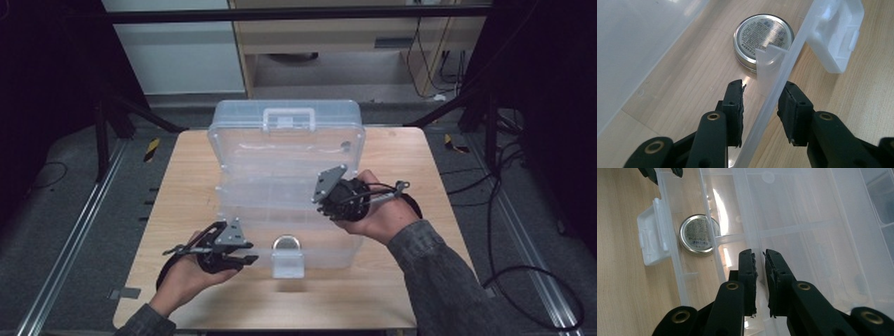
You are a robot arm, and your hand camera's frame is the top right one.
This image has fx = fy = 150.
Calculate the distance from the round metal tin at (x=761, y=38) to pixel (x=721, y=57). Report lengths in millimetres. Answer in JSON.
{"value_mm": 58}
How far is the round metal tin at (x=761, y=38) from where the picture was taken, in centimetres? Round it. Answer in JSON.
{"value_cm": 17}
